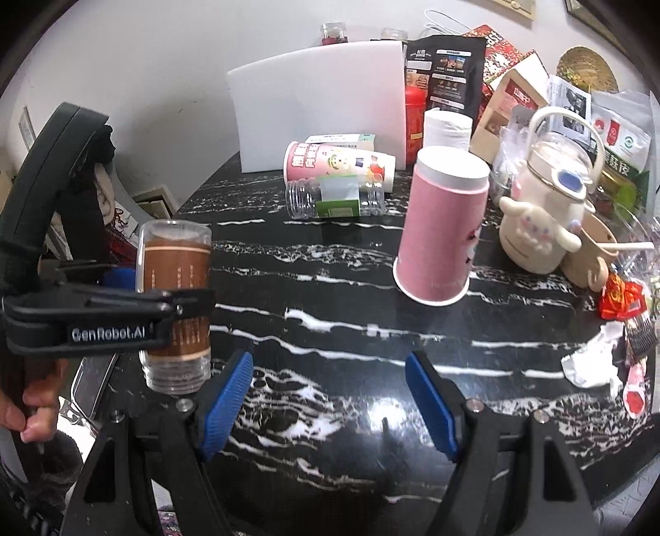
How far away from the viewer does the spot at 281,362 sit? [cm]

~22.9 cm

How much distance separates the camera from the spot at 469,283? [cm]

~25.5 cm

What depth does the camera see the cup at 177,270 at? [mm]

~146 mm

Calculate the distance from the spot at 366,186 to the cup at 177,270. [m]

~0.250 m

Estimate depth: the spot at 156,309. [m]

~0.090 m

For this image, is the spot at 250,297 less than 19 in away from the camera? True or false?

true

